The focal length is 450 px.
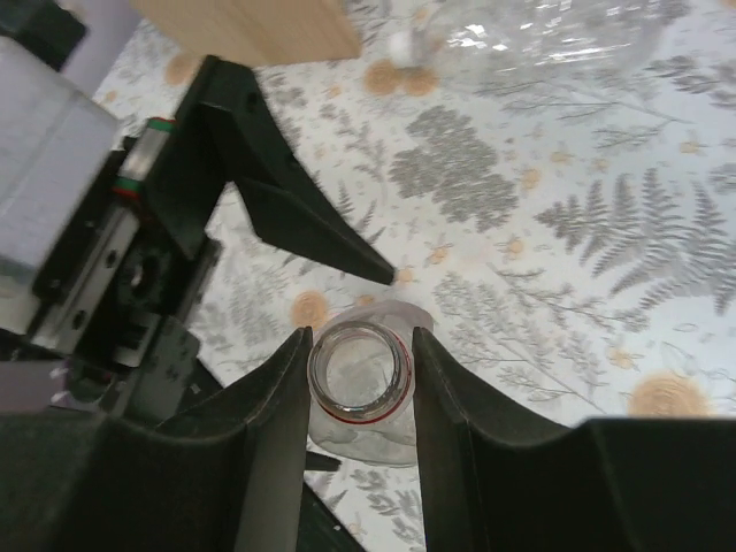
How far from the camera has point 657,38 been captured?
34.6 cm

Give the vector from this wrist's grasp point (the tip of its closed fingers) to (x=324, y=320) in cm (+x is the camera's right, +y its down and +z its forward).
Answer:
(-3.8, 1.7, 26.5)

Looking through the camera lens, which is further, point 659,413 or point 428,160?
point 428,160

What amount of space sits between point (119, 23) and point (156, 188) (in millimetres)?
625

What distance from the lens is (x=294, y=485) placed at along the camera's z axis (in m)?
0.104

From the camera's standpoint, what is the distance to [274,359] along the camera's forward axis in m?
0.113

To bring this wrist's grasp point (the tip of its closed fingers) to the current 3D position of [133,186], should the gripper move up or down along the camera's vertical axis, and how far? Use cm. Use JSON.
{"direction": "up", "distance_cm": 4.8}

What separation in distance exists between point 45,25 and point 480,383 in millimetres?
168

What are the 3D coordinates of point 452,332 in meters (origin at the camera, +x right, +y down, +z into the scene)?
(0.068, 0.042, 0.368)

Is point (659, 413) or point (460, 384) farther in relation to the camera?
point (659, 413)

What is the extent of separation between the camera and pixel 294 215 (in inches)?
7.77

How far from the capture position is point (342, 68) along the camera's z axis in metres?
0.455

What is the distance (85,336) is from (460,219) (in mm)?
296

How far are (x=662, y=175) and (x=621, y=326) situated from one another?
0.115 meters

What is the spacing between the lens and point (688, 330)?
0.306 meters

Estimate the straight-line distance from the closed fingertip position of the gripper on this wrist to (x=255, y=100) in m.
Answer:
0.093

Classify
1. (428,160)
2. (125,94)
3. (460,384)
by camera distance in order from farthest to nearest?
1. (125,94)
2. (428,160)
3. (460,384)

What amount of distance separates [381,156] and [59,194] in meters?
0.332

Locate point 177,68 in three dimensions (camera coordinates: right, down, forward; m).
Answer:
(-0.235, -0.262, 0.551)

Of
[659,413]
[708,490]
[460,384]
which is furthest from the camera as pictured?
[659,413]

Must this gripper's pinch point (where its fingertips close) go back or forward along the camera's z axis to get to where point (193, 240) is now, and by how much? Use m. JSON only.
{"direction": "forward", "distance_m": 0.026}

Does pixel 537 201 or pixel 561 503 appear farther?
pixel 537 201

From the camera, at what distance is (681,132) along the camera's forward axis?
12.93 inches

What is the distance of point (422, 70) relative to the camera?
0.420 meters

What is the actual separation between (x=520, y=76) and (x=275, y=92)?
25.2 centimetres

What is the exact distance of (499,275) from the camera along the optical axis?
14.23 inches

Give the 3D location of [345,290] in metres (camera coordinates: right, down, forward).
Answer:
(-0.021, 0.008, 0.411)
